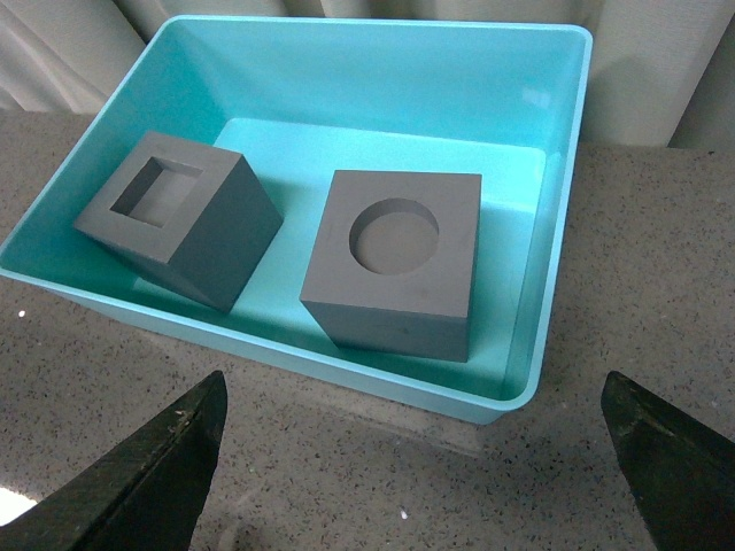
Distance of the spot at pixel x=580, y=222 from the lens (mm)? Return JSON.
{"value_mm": 329}
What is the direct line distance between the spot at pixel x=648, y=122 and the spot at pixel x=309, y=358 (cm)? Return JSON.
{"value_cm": 30.4}
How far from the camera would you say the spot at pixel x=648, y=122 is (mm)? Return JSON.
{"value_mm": 334}
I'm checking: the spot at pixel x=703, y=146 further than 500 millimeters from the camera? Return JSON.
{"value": false}
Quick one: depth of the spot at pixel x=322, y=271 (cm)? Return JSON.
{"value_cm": 25.3}
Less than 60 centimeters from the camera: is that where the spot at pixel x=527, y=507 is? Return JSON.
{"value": true}
